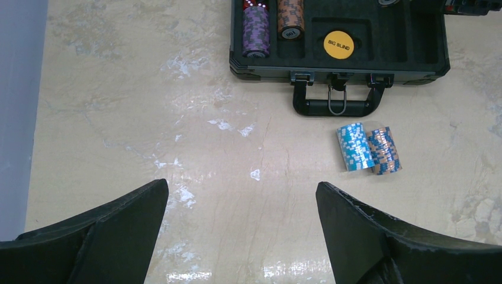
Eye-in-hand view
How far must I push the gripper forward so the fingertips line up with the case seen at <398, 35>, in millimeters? 313 millimeters in the pointing direction.
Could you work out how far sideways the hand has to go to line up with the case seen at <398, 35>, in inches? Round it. My estimate is 9 inches right.
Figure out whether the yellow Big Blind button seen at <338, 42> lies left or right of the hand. From what I can see, right.
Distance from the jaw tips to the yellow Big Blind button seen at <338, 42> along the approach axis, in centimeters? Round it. 30 centimeters or so.
